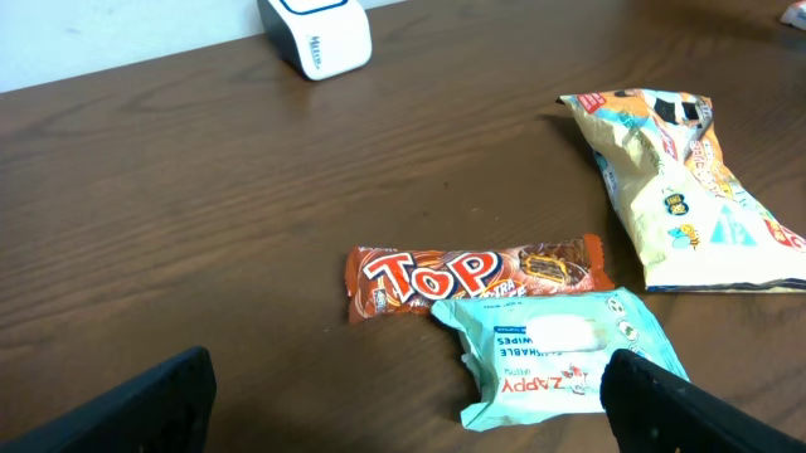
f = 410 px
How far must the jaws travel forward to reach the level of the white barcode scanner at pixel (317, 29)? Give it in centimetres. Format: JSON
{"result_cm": 38.7}
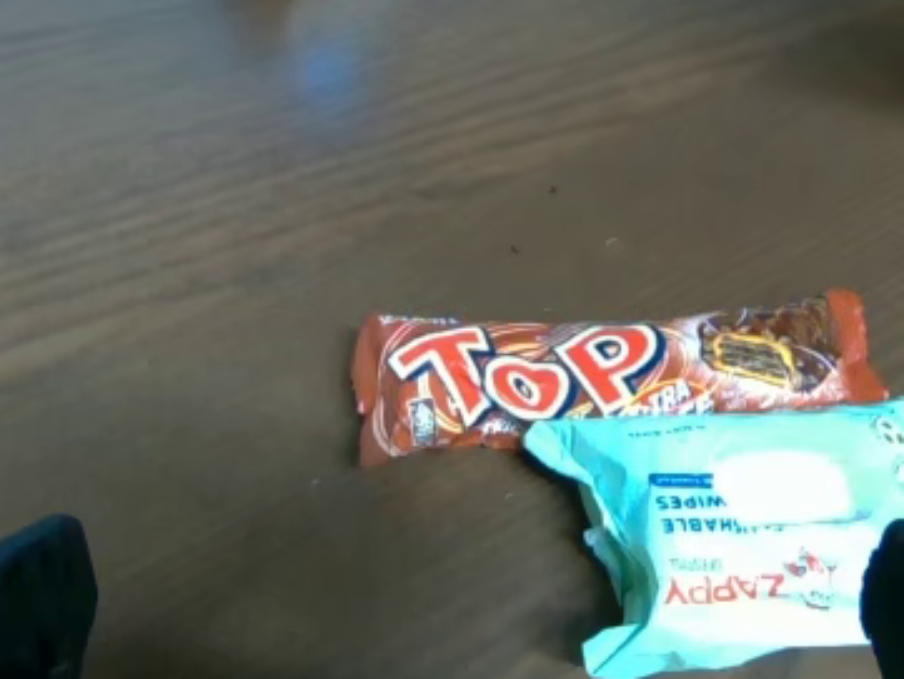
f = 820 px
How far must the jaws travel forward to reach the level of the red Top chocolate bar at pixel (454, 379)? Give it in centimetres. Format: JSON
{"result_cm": 14.6}
